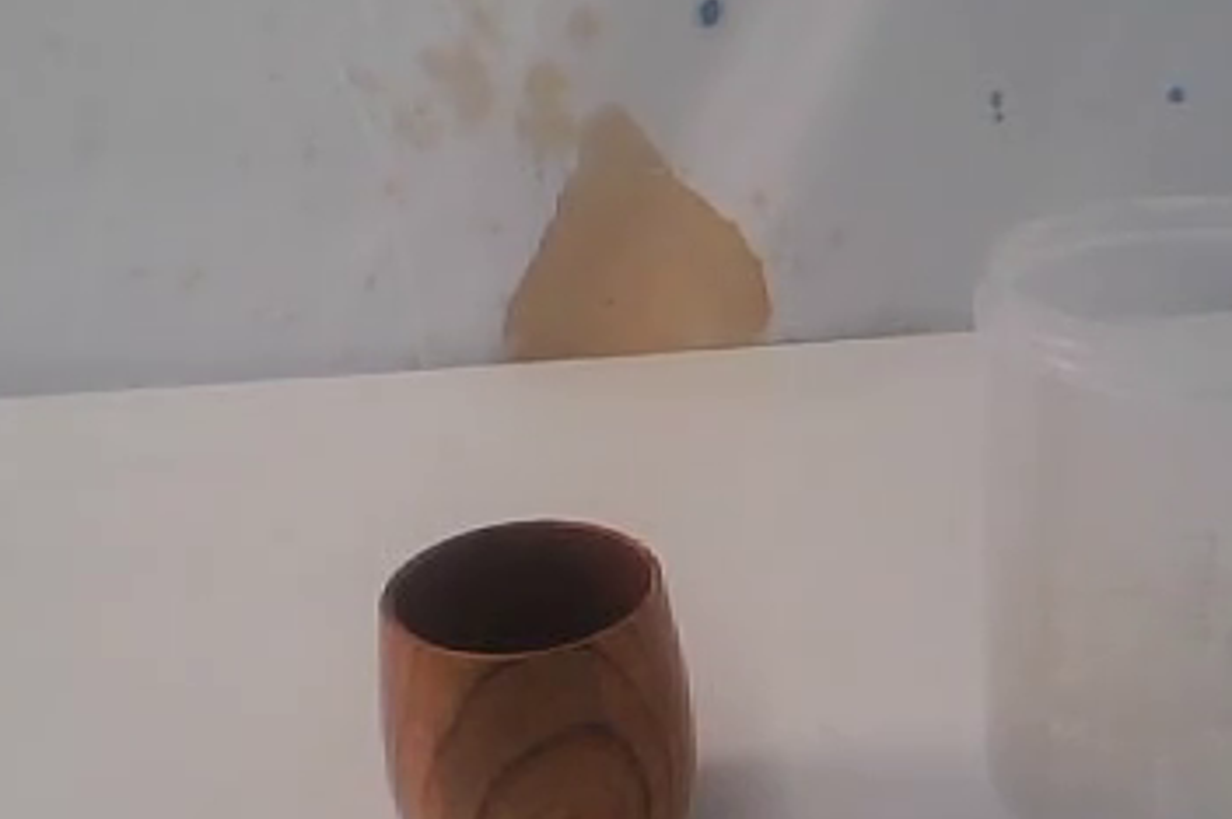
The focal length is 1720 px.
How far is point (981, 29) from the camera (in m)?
0.679
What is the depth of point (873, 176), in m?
0.706
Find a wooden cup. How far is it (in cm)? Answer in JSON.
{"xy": [533, 712], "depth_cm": 37.3}
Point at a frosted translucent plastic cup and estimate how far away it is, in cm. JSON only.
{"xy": [1212, 537], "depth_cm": 35.9}
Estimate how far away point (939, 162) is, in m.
0.703
